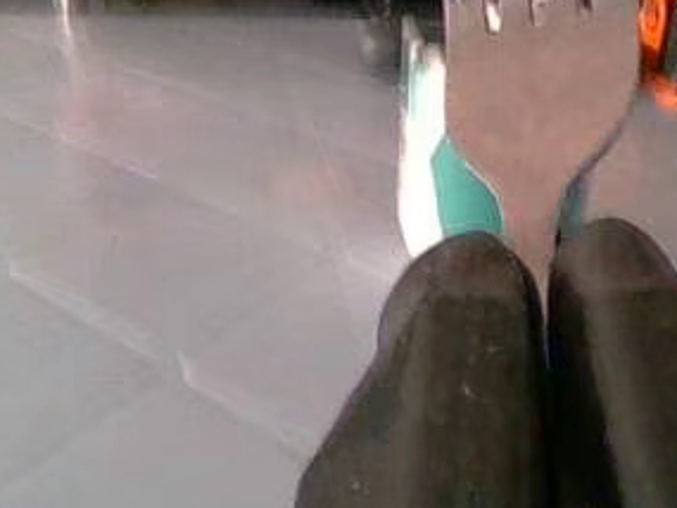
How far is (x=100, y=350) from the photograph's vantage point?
1.188ft

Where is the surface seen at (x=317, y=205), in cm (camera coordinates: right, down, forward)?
(-1.0, -2.5, 47.9)

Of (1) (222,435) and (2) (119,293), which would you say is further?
(2) (119,293)

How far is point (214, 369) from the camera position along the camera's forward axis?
0.35 metres

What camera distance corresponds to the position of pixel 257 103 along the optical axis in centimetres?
61.9

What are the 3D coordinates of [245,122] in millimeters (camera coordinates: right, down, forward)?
(-54, -80, 585)

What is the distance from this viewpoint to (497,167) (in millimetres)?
106

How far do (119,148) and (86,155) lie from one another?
0.060 feet

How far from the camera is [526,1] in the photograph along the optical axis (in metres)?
0.11

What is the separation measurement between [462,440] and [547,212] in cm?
4.6

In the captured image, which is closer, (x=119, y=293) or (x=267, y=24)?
(x=119, y=293)

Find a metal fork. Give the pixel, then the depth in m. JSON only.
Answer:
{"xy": [526, 24], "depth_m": 0.112}

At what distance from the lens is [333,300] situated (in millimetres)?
397

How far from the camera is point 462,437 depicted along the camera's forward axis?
2.45 inches

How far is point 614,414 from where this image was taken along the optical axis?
6.5 centimetres

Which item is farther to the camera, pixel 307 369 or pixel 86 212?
pixel 86 212

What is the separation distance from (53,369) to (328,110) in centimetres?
30.4
